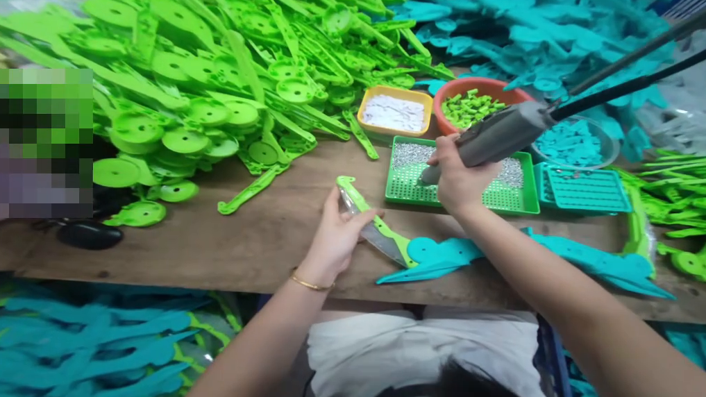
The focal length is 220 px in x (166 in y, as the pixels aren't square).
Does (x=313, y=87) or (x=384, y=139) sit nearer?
(x=313, y=87)

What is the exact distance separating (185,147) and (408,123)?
31.7 cm

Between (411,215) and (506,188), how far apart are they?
18.0 centimetres

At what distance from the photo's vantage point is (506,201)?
335 millimetres

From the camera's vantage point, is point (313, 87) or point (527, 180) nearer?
point (313, 87)

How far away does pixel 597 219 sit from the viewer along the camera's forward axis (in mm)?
321

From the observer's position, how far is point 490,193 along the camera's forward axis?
1.120 feet

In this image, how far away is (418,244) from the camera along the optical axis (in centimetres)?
28.9

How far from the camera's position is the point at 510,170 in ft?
1.121

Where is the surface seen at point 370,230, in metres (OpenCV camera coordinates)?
(0.027, 0.059, 0.308)

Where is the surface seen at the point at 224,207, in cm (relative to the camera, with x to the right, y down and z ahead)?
(-18.2, 1.7, 35.5)

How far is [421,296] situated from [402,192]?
0.201m

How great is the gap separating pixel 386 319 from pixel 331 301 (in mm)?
131

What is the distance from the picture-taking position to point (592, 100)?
0.117m

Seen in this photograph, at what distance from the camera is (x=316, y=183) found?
0.366 meters

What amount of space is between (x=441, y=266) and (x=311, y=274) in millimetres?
163

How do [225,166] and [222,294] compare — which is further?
[222,294]

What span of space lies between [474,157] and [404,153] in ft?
0.563

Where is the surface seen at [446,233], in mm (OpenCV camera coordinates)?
(152, 75, 333)

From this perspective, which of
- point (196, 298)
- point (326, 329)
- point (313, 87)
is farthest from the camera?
point (196, 298)

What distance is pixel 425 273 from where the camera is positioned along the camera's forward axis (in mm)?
276

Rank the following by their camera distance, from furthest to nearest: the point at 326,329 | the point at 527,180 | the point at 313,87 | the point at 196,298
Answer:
the point at 196,298, the point at 326,329, the point at 527,180, the point at 313,87

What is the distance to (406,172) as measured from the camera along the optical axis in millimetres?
359
